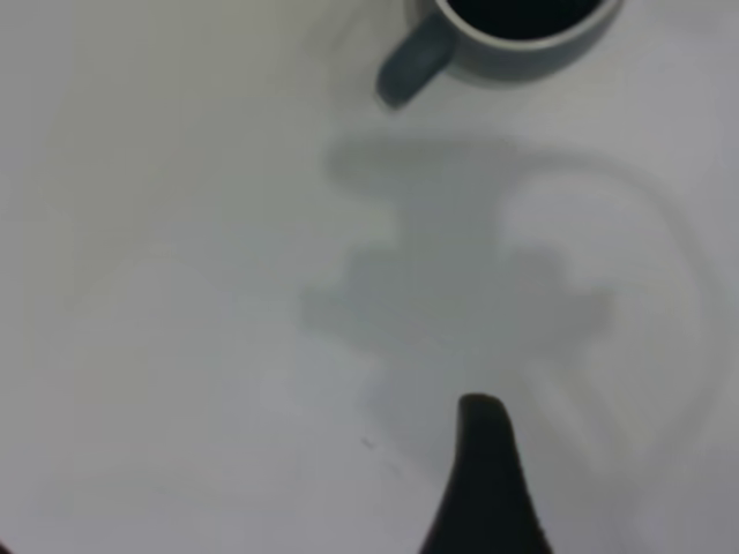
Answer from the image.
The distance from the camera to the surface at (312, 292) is 0.411 meters.
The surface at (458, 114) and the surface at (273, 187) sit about 0.112 meters from each other.
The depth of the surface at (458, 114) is 0.380 meters.
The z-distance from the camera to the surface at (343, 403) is 0.421 meters.
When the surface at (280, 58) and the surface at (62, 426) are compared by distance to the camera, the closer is the surface at (280, 58).
